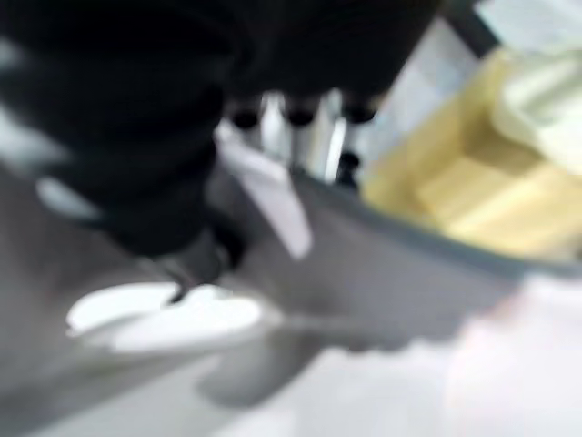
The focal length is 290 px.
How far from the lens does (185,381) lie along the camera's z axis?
12.3 cm

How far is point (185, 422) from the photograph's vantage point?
107mm

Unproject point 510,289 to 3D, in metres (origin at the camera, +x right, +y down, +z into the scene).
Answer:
(0.078, 0.019, 0.096)

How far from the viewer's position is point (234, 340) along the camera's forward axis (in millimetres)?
143

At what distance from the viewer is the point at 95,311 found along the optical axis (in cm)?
12.3

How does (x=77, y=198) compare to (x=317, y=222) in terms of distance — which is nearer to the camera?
(x=77, y=198)

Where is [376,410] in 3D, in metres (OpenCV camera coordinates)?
(0.035, 0.062, 0.101)

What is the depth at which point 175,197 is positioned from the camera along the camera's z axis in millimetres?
75

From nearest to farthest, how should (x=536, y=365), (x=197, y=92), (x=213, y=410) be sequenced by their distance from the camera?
(x=197, y=92), (x=536, y=365), (x=213, y=410)

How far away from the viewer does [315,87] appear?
0.300 feet

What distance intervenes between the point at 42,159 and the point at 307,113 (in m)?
0.089

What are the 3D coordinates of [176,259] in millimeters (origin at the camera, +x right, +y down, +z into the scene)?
(-34, 9, 98)

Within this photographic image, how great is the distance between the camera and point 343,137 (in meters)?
0.131

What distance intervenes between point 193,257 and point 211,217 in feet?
0.177

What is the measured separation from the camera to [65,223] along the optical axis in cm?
11.5

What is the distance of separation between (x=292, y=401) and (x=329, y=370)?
19 millimetres

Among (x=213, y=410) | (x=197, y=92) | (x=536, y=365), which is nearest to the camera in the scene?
(x=197, y=92)

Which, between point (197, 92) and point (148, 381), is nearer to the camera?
point (197, 92)

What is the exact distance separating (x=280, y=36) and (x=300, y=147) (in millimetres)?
69

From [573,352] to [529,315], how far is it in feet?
0.063

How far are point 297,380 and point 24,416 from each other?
105mm

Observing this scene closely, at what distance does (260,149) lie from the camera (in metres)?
0.145

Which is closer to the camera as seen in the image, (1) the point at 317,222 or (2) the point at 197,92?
(2) the point at 197,92
